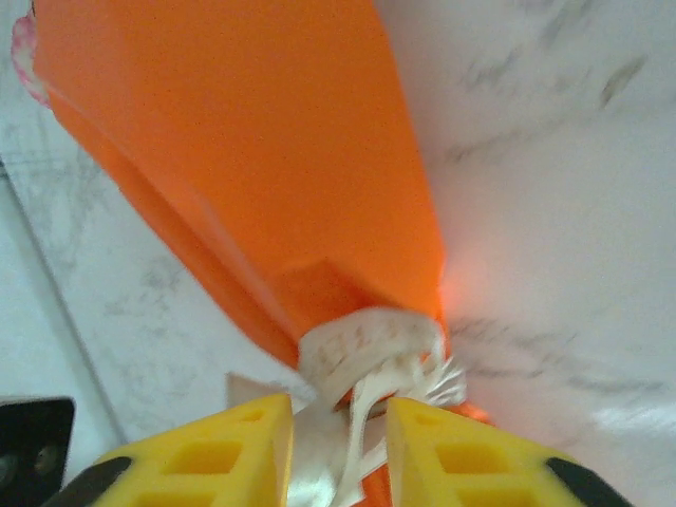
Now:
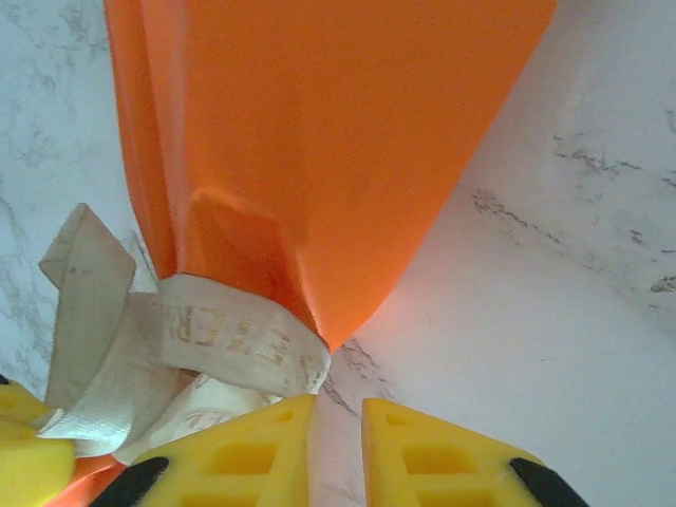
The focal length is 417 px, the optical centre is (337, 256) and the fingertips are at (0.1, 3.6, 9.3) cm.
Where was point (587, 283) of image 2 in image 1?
[563, 139]
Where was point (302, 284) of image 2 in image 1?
[372, 283]
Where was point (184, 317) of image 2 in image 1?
[321, 357]
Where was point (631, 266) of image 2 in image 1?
[578, 102]
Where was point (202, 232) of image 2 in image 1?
[296, 302]
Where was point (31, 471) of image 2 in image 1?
out of view
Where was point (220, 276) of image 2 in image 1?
[321, 318]
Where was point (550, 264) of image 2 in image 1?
[530, 151]
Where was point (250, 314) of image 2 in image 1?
[356, 323]
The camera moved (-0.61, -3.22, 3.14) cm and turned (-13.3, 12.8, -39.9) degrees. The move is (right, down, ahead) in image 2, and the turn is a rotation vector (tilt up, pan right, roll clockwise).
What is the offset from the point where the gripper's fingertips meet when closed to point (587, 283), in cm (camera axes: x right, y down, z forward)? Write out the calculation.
Same point in image 1: (563, 139)
Lens distortion: small
Corrected for the turn = (563, 139) rotated by (13.3, -12.8, 39.9) degrees = (518, 191)
Shift in y = 191 − 283 = -92 px
Pixels from centre = 191 − 256 = -65 px
Depth = (focal length × move down − pixels from centre × move ahead) ÷ shift = (417 × (-3.22) − (-65) × 3.14) ÷ (-92) = (-1342.74 − (-204.1)) ÷ (-92) = -1138.64 ÷ (-92) = 12.4 cm
Right of the camera = (x − centre x) × depth ÷ focal length = (587 − 337) × 12.4 ÷ 417 = 7.4 cm
Down from the camera = (y − centre y) × depth ÷ focal length = (283 − 256) × 12.4 ÷ 417 = 0.8 cm
From the fingertips = (right, down, depth) − fingertips = (7.4, 0.8, 12.4) − (0.1, 3.6, 9.3) = (7.3, -2.8, 3.1) cm
Between the fingers? no
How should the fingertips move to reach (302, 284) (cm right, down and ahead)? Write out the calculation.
Same point in image 1: (372, 283)
Lens distortion: small
Corrected for the turn = (372, 283) rotated by (13.3, -12.8, 39.9) degrees = (292, 177)
Shift in y = 177 − 284 = -107 px
Pixels from centre = 177 − 256 = -79 px
Depth = (focal length × move down − pixels from centre × move ahead) ÷ shift = (417 × (-3.22) − (-79) × 3.14) ÷ (-107) = (-1342.74 − (-248.06)) ÷ (-107) = -1094.68 ÷ (-107) = 10.2 cm
Right of the camera = (x − centre x) × depth ÷ focal length = (302 − 337) × 10.2 ÷ 417 = -0.9 cm
Down from the camera = (y − centre y) × depth ÷ focal length = (284 − 256) × 10.2 ÷ 417 = 0.7 cm
From the fingertips = (right, down, depth) − fingertips = (-0.9, 0.7, 10.2) − (0.1, 3.6, 9.3) = (-1.0, -2.9, 0.9) cm
Between the fingers? no
